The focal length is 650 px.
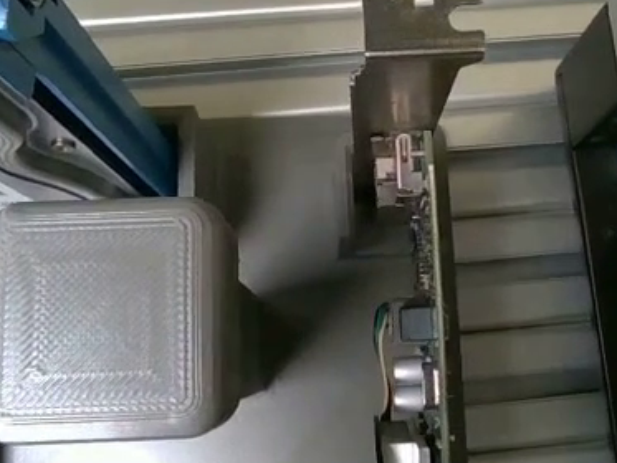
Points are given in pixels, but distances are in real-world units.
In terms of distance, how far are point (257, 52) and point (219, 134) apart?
0.035m

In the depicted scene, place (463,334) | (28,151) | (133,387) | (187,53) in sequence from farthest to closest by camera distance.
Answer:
(187,53)
(463,334)
(28,151)
(133,387)

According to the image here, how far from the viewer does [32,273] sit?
0.077 meters

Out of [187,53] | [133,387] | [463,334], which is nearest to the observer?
[133,387]

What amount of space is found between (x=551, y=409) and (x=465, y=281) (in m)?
0.051

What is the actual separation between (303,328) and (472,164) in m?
0.083

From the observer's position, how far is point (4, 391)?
0.075 m

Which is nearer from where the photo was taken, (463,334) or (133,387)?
(133,387)

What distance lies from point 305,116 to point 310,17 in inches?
1.55

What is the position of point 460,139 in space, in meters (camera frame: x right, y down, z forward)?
(0.054, -0.033, 0.230)

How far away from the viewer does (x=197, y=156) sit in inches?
7.55

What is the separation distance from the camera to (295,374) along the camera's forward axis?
0.212 m

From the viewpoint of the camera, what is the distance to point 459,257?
0.222 metres

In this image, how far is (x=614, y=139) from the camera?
20.0 cm

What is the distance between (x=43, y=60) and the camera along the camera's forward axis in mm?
112

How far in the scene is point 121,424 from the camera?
0.242 ft

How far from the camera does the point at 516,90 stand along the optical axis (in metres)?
0.232

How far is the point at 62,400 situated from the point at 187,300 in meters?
0.018

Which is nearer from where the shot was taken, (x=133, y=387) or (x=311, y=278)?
(x=133, y=387)

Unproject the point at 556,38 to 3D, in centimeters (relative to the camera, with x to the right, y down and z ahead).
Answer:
(9.1, -7.1, 23.5)

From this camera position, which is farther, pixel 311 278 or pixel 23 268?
pixel 311 278

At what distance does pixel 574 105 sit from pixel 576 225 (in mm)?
42

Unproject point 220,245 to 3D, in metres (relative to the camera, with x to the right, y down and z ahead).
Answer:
(-0.010, 0.002, 0.079)
